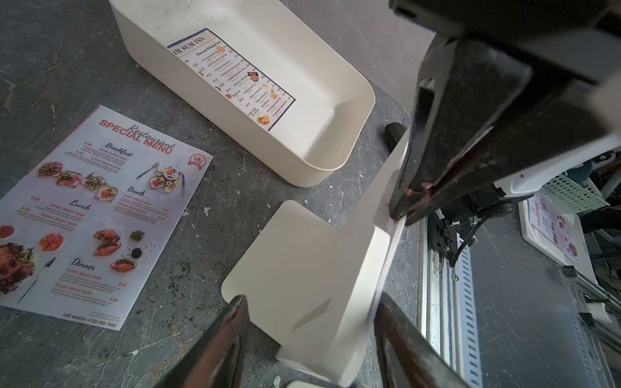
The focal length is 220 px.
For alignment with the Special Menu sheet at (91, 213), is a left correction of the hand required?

yep

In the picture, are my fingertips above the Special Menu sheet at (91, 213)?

nope

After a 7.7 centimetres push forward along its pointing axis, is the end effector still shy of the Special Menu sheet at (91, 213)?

yep

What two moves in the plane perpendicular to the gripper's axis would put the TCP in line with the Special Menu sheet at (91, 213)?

22.4 centimetres to the left, 3.7 centimetres down

